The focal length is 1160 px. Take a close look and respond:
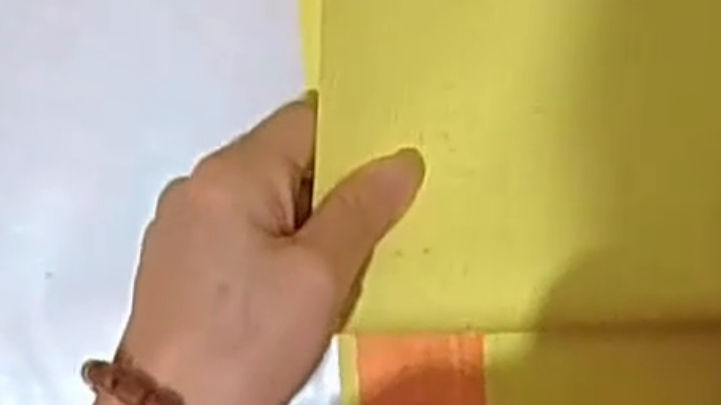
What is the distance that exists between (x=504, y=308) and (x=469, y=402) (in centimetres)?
3.6

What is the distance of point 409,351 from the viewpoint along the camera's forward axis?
36.2 cm

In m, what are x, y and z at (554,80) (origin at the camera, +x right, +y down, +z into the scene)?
(0.058, -0.036, 0.356)

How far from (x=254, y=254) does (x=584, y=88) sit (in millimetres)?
118

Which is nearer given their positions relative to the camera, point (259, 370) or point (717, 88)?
point (259, 370)

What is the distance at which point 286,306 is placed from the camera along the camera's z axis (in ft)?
0.993

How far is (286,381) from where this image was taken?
30.2 cm

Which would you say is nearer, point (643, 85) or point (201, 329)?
point (201, 329)

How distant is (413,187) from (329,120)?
0.033 metres

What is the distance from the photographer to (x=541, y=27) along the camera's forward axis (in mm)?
354

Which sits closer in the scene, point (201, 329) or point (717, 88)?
point (201, 329)

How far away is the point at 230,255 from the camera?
0.305 metres

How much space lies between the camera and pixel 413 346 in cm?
36.2

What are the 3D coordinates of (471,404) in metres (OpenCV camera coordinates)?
(0.034, 0.063, 0.360)

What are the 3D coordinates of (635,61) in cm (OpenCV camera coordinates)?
(8.1, -4.1, 35.3)

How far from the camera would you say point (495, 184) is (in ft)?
1.158

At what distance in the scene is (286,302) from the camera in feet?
0.994

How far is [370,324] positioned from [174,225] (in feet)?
0.219

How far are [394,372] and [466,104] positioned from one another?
0.280 ft

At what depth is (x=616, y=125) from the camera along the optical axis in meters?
0.356

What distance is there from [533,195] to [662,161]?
0.129ft
